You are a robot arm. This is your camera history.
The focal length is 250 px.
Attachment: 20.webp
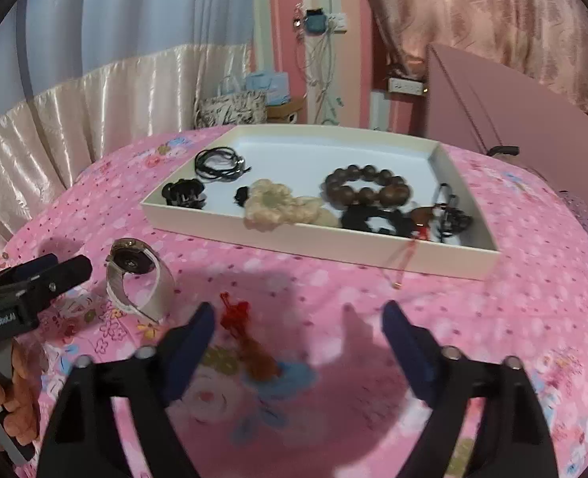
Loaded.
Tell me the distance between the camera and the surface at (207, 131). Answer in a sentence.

From the lens, the surface at (207, 131) is about 45.0 centimetres away.

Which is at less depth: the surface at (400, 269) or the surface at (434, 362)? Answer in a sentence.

Of the surface at (400, 269) and the surface at (434, 362), the one in front from the camera's view is the surface at (434, 362).

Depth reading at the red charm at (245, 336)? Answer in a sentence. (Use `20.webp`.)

Looking through the camera, the red charm at (245, 336) is about 14.1 centimetres away.

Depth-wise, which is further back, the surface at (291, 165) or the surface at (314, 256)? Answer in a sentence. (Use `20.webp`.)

As for the surface at (291, 165) and the surface at (314, 256), the farther away is the surface at (291, 165).

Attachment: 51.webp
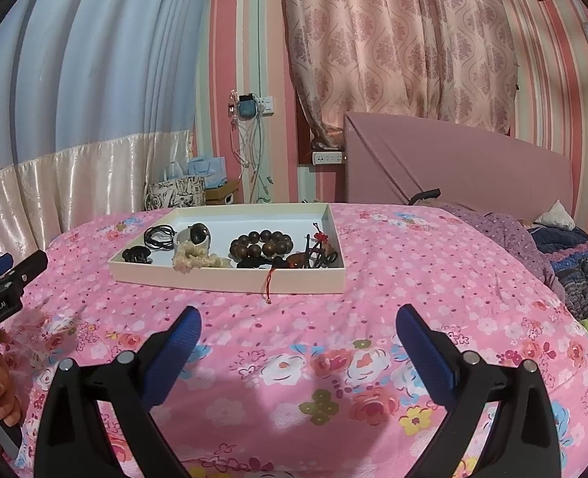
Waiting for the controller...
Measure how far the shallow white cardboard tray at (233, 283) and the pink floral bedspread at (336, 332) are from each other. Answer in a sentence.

A straight line from the shallow white cardboard tray at (233, 283) to the pink floral bedspread at (336, 332) would be 12.8 centimetres long.

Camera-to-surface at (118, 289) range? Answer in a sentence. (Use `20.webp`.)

In camera coordinates, the surface at (118, 289) has a depth of 16.2 centimetres.

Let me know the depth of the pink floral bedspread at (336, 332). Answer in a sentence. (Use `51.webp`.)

The depth of the pink floral bedspread at (336, 332) is 21.3 centimetres.

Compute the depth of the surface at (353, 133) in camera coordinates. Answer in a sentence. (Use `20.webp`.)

Seen from the camera, the surface at (353, 133) lies at a depth of 33.8 centimetres.

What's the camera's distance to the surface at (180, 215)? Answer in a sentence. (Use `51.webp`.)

The distance between the lens and the surface at (180, 215) is 48.9 centimetres.

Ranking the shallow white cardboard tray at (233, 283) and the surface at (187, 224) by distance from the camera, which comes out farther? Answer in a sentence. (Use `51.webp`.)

Comparing the surface at (187, 224) and the shallow white cardboard tray at (233, 283), the more distant object is the surface at (187, 224).

